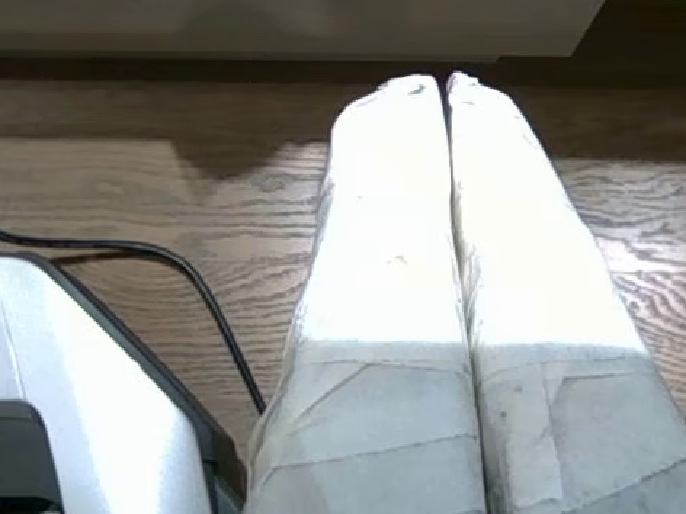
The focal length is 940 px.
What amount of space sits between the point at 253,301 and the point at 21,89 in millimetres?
282

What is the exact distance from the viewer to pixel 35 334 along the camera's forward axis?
0.55 metres

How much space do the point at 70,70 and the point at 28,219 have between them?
13.7cm

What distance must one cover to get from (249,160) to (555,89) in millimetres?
270

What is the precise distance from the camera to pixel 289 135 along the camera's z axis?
804 mm

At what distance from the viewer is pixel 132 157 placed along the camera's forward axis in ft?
2.65

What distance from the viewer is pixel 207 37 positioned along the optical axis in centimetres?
71.7

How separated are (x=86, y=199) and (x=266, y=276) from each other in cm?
17.0

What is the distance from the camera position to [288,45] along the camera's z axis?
735 mm

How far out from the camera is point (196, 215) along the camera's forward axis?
0.80m

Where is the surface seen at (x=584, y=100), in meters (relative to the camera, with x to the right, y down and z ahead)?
(0.210, -0.133, 0.786)

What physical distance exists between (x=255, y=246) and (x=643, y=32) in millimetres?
383

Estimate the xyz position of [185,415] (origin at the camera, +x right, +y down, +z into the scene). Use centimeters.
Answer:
(-9.0, 9.3, 56.6)

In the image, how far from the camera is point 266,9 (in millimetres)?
671

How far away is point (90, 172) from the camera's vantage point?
80.8 centimetres

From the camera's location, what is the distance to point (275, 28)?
707mm

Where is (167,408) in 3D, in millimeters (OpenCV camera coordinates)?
(-100, 88, 561)
